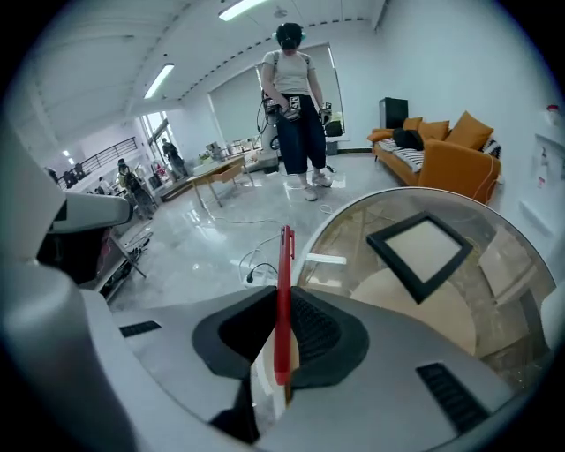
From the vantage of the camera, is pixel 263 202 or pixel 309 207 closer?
pixel 309 207

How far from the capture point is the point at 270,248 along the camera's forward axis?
2.750 feet

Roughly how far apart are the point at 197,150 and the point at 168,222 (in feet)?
11.62

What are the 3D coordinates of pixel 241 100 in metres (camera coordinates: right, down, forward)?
(-1.118, -3.093, 2.649)

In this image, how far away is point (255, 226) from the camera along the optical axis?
42.19 inches

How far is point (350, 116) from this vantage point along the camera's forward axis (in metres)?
2.14

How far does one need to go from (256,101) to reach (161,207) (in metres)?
3.54

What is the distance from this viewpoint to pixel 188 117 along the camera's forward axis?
10.353 ft

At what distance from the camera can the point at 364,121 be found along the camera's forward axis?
2.07 meters

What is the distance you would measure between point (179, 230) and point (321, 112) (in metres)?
1.91

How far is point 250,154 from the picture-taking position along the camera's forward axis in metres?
3.09

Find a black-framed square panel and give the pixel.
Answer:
(422, 248)

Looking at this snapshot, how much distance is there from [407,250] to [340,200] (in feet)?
3.42

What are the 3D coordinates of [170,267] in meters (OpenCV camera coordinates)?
(-0.935, 0.386, 0.866)

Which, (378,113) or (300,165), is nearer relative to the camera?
(300,165)

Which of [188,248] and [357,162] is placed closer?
[188,248]

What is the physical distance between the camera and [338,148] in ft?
8.54

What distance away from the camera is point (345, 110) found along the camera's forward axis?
2.11 m
